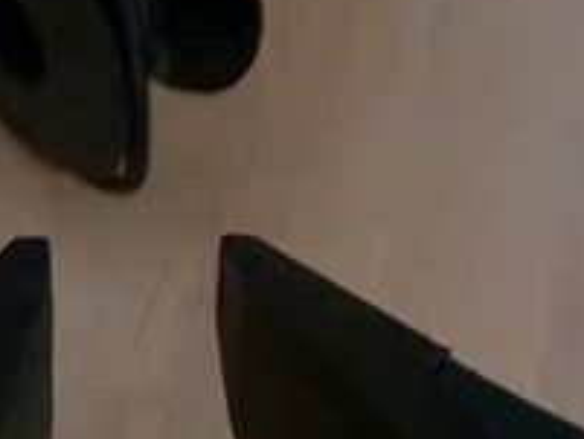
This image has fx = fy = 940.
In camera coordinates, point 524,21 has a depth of 27.2 centimetres.
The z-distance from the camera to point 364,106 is 24.3 centimetres.
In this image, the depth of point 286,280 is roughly 9.5 centimetres.
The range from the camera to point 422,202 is 24.4 centimetres.
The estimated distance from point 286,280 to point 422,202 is 15.3 centimetres.
